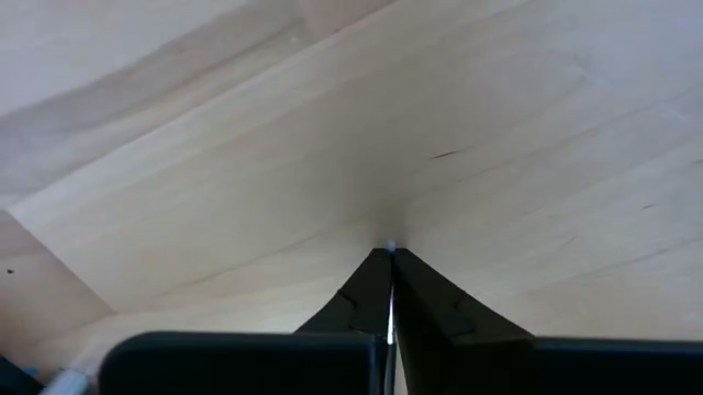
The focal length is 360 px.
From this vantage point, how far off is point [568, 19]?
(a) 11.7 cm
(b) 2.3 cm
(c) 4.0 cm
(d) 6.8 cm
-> d
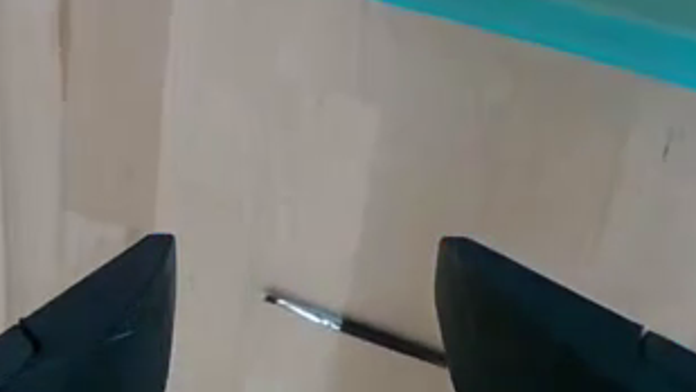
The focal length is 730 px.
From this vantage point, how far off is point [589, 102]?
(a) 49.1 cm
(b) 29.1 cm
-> b
